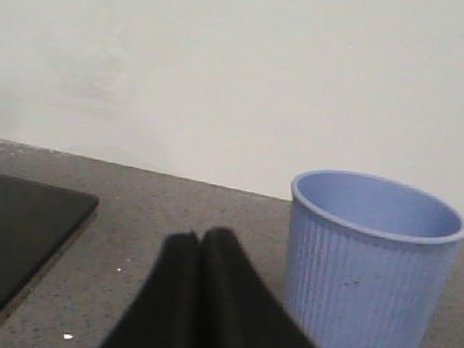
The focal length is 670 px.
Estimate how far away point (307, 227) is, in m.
0.31
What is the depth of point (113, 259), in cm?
44.8
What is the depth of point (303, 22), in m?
0.57
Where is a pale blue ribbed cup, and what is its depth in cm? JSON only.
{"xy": [373, 243], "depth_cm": 28.4}
